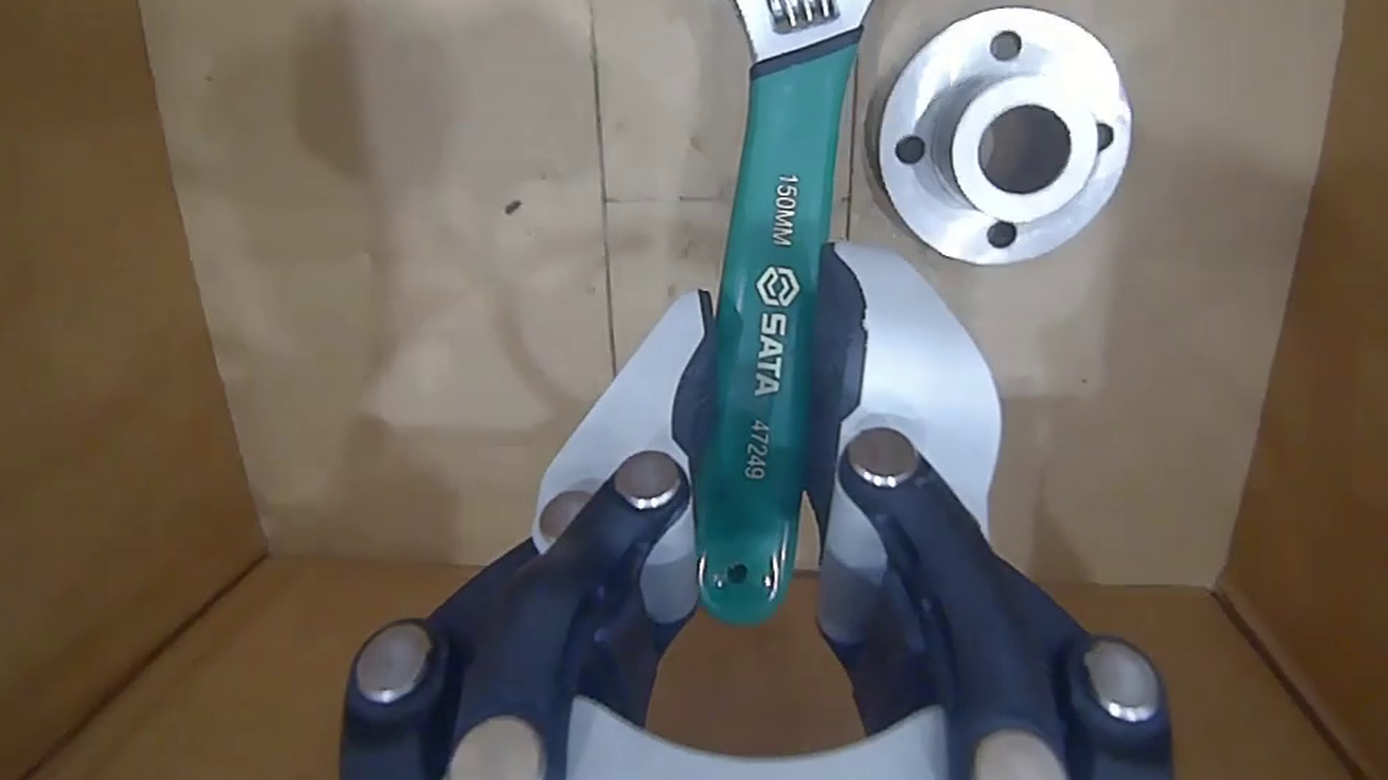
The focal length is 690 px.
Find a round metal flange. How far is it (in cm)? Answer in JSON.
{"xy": [1008, 121], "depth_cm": 14.6}
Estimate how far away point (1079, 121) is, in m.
0.138
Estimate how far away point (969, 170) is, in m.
0.142
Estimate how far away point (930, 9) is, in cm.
15.4
